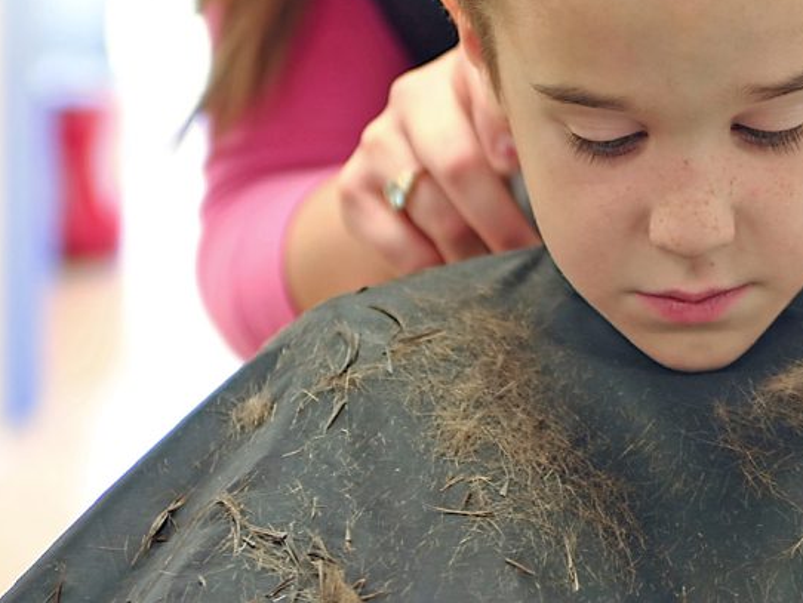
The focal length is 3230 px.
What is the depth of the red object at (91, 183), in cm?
440.9
